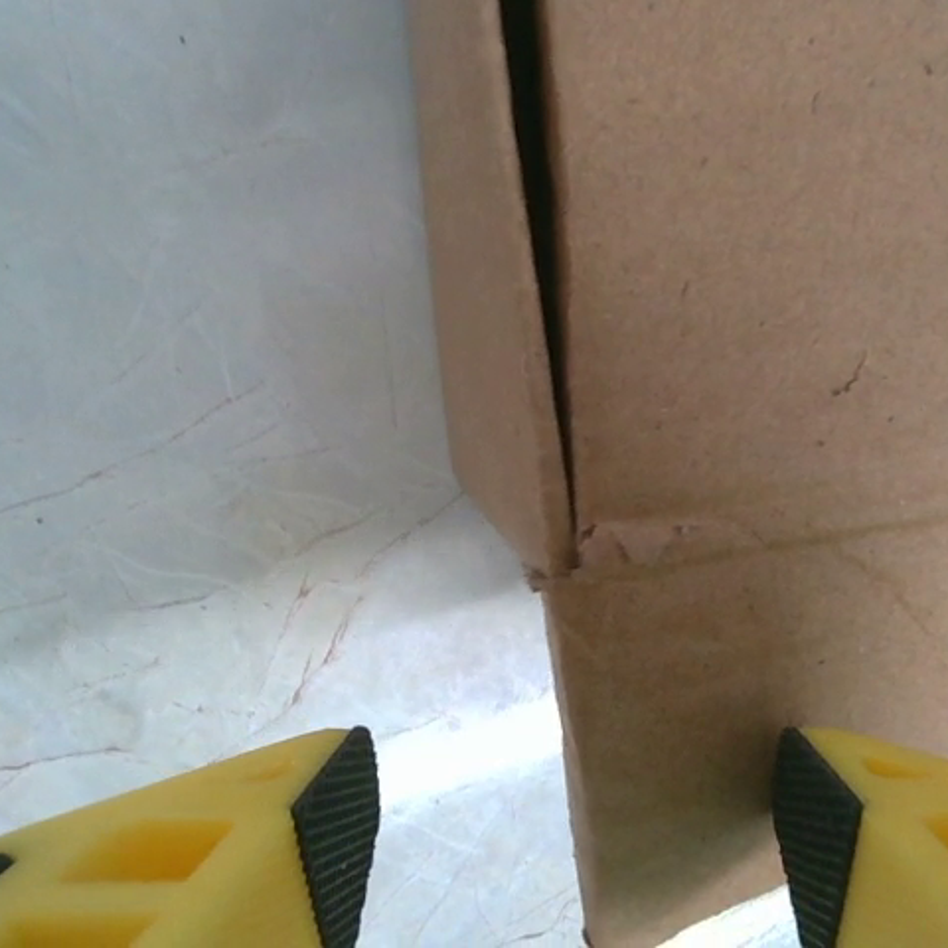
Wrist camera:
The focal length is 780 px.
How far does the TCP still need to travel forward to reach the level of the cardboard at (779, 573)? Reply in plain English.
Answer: Something like 0.8 cm.
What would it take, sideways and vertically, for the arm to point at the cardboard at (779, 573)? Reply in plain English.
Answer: You'd go 2.4 cm to the right and 2.3 cm up.
